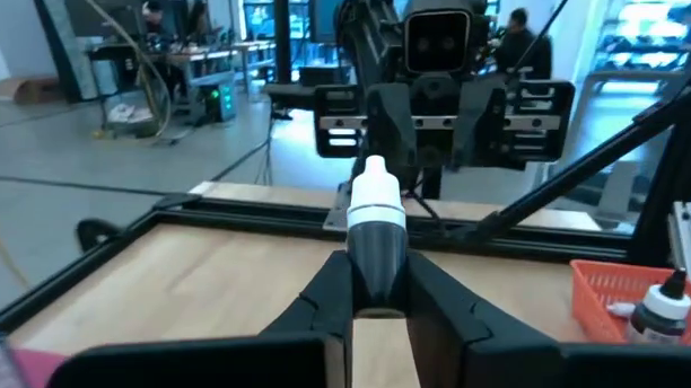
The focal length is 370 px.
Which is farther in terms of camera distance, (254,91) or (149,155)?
(254,91)

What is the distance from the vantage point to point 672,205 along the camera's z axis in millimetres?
447

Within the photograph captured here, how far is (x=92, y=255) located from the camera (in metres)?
0.487

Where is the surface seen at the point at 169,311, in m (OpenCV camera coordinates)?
(-0.201, 0.135, 0.413)

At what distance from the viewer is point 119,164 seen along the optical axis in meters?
3.276

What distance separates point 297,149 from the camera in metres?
3.548

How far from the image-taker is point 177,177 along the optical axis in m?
3.000

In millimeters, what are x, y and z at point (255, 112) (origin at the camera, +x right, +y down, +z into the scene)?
(-1218, -1111, 4981)

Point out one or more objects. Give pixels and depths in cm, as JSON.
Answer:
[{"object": "white cap", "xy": [376, 195], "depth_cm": 10.4}]

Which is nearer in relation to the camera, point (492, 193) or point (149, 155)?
point (492, 193)

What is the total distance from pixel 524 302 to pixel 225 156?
337.5 centimetres

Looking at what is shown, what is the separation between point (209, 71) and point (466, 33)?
15.668 ft

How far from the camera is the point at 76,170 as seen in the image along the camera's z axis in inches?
122.74

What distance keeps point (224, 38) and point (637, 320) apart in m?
5.153

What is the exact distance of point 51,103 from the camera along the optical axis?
496.2 cm

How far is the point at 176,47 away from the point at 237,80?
35.84 inches

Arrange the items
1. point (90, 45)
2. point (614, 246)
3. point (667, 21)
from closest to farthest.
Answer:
point (614, 246) → point (667, 21) → point (90, 45)

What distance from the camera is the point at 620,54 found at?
3.290 metres
